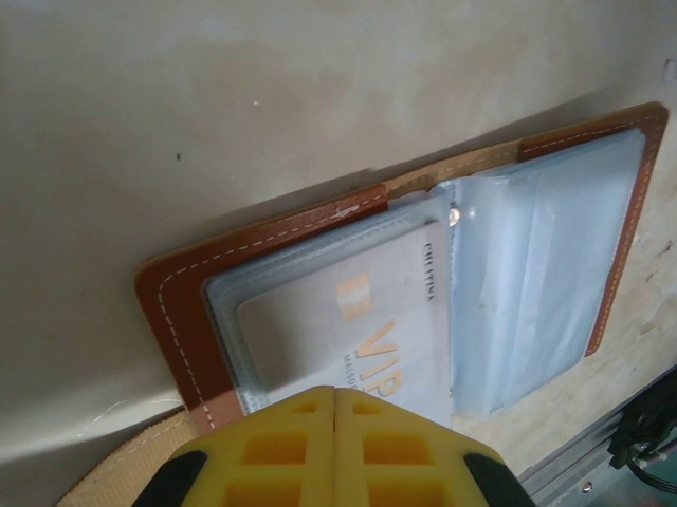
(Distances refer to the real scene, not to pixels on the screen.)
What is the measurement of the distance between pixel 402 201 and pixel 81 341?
74 millimetres

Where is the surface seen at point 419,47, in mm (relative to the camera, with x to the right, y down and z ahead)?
(19, -46, 90)

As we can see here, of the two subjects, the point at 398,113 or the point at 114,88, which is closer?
the point at 114,88

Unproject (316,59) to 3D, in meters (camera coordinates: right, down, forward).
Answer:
(-0.003, -0.038, 0.080)

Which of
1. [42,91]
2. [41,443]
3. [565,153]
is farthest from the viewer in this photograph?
[565,153]

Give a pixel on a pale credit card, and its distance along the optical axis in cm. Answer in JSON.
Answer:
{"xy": [361, 338], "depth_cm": 10.4}

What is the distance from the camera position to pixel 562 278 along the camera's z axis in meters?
0.131

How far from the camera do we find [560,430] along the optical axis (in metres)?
0.242

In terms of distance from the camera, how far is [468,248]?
0.111 meters

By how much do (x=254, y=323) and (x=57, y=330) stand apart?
0.037 metres

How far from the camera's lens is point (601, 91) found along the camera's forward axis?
12.8cm

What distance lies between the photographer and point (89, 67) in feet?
0.208

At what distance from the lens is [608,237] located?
132mm

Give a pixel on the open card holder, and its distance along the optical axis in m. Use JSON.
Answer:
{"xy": [175, 306], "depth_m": 0.083}

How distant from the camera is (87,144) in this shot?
68 millimetres

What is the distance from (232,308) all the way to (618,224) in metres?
0.124

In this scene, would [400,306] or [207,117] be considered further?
[400,306]

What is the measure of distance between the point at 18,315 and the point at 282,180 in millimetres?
55

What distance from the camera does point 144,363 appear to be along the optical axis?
8.9cm
